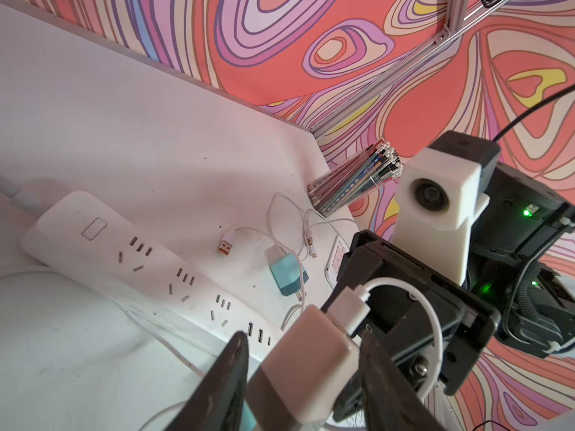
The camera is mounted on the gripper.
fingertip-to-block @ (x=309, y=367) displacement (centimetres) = 0.3 right, then 1.2 down, then 0.0 back
